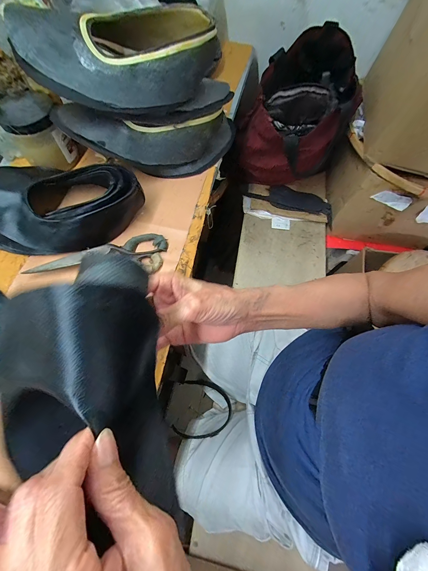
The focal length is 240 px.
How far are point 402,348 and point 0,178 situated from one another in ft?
1.826

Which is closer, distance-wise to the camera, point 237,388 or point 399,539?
point 399,539

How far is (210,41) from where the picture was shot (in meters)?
0.346

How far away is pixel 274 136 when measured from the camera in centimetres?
52.9

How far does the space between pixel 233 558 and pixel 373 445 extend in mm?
454

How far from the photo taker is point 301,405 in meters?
0.308

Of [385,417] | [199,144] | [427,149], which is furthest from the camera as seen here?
[427,149]

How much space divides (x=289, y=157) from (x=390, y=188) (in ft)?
0.863

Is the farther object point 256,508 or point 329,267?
point 329,267

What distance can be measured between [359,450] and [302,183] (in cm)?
75.0

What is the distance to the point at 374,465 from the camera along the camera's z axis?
0.181 m

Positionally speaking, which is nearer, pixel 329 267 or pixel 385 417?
pixel 385 417

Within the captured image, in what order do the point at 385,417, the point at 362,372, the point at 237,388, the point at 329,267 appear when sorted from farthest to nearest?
the point at 329,267
the point at 237,388
the point at 362,372
the point at 385,417

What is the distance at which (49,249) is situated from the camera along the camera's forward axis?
1.228 feet

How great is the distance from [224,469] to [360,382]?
1.073ft

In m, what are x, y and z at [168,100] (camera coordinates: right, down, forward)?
(-0.070, -0.283, 0.368)

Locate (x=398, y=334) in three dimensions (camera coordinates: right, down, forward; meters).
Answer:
(0.158, 0.042, 0.205)

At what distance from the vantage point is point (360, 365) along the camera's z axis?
213mm

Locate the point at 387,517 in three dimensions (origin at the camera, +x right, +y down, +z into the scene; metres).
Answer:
(0.120, 0.161, 0.166)

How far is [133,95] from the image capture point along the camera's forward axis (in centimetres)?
35.0

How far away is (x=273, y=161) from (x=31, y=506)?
69.9cm

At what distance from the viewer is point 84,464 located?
11.5 cm

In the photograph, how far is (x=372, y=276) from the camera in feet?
0.949
